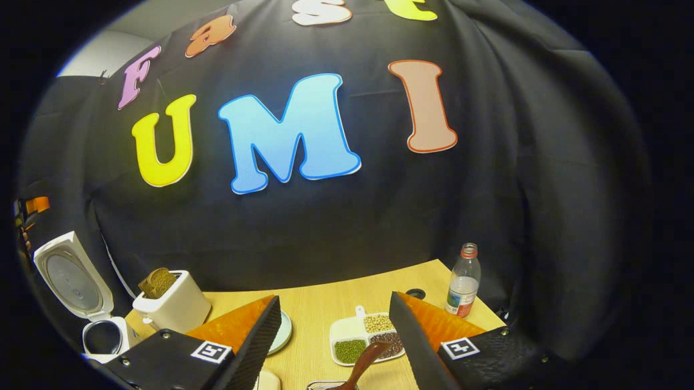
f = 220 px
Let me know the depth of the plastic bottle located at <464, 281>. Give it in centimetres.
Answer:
29.7
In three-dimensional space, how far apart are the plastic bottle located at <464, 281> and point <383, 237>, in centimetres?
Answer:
25.9
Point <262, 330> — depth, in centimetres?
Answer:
8.7
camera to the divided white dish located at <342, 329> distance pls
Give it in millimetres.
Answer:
370
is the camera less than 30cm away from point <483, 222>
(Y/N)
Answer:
N.
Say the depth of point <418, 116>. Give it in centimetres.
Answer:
46.7
